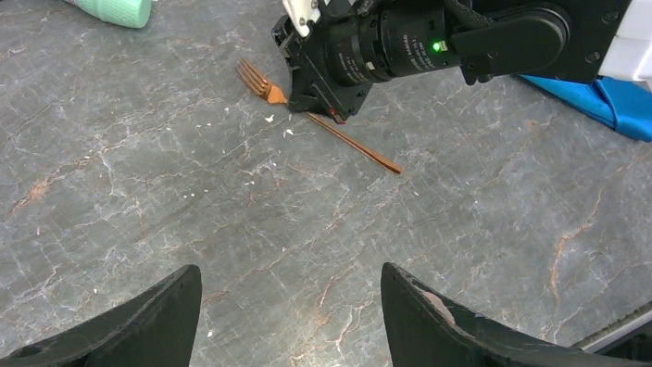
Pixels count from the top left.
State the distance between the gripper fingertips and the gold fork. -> My estimate: 0.330m.
